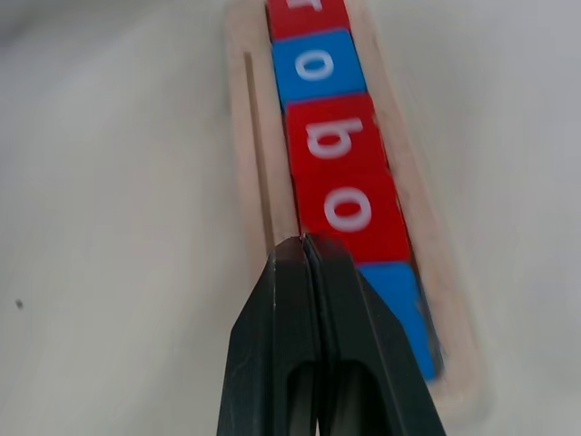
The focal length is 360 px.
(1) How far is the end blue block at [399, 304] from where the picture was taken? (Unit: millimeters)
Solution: Its depth is about 103 millimeters.
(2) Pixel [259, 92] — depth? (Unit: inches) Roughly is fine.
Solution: Estimated at 6 inches.
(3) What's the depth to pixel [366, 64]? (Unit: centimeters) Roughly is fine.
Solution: 14 centimeters from the camera.
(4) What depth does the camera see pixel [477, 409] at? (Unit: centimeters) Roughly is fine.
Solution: Pixel [477, 409] sits about 10 centimeters away.
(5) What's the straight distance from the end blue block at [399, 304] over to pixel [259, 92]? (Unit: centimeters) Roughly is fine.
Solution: Just about 10 centimeters.
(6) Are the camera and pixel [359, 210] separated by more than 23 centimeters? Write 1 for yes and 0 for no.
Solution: 0
